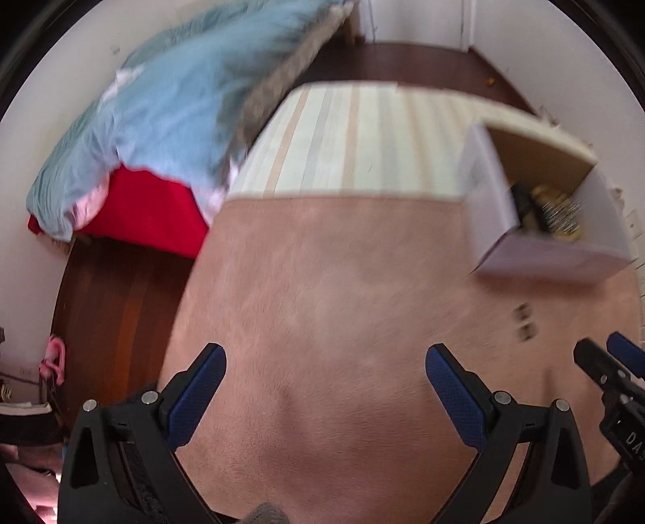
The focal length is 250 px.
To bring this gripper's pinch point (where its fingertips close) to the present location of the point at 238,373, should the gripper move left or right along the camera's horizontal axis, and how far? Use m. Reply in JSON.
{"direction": "left", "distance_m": 0.069}

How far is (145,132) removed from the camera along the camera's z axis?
0.221m

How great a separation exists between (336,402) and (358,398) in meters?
0.017

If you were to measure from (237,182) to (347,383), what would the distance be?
23.9 cm

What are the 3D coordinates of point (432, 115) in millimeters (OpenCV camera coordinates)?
(145, -212, 259)

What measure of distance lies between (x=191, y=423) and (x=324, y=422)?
4.53 inches

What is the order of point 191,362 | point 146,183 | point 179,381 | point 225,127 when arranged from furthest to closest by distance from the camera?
point 146,183 → point 225,127 → point 191,362 → point 179,381

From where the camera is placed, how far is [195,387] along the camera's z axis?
77 millimetres

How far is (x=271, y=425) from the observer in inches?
6.37

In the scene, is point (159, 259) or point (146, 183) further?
point (159, 259)

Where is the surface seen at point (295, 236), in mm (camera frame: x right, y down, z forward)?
(-26, -33, 220)

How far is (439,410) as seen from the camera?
0.146 m

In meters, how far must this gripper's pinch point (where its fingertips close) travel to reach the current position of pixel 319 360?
0.055

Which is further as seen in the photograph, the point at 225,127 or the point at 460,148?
the point at 225,127

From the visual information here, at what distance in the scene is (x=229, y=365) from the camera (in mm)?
185

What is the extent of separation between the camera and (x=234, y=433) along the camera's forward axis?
0.162 meters

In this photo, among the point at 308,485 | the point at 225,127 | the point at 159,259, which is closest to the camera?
the point at 308,485

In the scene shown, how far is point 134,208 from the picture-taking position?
1.367ft

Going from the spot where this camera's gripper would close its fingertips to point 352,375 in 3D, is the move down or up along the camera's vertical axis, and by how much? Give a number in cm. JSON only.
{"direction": "down", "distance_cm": 3.9}

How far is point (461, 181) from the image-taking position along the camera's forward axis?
210 mm

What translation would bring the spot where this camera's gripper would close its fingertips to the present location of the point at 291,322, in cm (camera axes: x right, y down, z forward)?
(-2.5, 0.4, 6.0)

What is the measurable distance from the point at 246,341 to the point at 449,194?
228mm

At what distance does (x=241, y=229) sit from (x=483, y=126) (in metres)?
0.252

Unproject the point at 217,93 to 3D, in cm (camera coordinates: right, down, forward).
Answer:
(-14.5, -24.5, 24.7)

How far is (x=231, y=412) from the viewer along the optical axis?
16.9 cm

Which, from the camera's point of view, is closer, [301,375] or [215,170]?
[301,375]

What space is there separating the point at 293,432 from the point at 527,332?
205 millimetres
